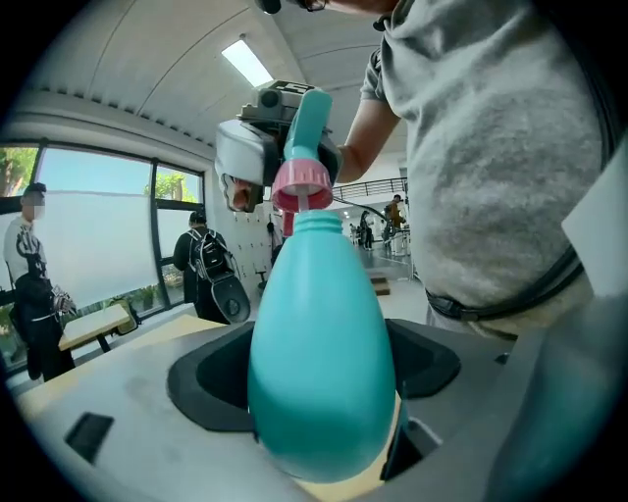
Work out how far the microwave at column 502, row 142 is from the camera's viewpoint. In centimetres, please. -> Not visible.
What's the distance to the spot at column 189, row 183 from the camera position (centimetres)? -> Around 203 centimeters.
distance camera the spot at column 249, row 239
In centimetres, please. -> Around 250 centimeters.
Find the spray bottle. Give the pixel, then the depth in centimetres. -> column 319, row 323, 7 centimeters
